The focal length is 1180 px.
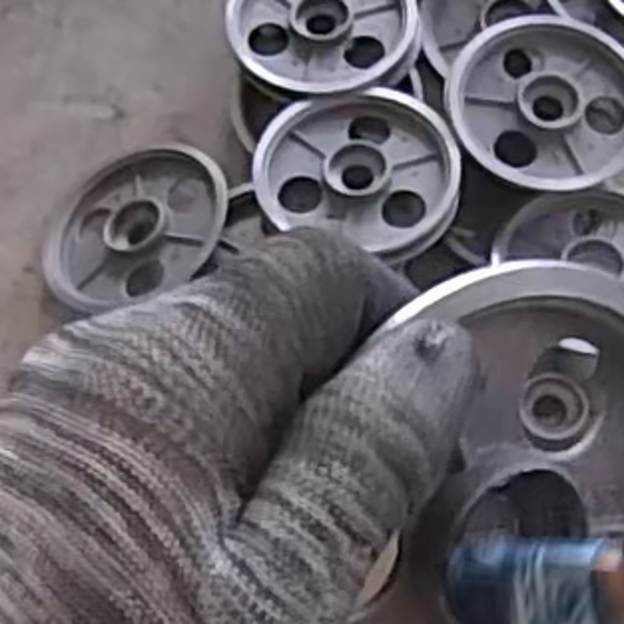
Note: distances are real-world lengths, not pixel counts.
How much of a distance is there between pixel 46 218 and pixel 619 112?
380 millimetres

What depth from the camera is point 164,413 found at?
0.19 m

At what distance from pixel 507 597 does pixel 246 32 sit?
60.7 cm

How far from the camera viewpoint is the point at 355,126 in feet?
2.47

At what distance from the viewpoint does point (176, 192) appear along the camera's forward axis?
762mm

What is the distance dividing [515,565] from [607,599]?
2.0 centimetres

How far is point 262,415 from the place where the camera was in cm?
20.2

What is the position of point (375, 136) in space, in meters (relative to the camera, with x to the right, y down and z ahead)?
(0.041, -0.112, 0.746)

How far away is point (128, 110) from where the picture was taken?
2.638 ft

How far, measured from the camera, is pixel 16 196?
789 mm

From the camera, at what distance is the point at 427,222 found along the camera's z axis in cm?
69.5

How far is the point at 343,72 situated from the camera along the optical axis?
0.76 meters

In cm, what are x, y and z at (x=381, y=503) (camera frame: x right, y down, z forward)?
(1.2, 3.2, 19.8)

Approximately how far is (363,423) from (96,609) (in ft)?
0.17

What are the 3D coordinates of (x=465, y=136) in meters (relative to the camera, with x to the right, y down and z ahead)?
(0.096, -0.109, 0.724)

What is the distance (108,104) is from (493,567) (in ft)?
2.06

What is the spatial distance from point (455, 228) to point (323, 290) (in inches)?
20.64

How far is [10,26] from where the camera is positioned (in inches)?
32.65
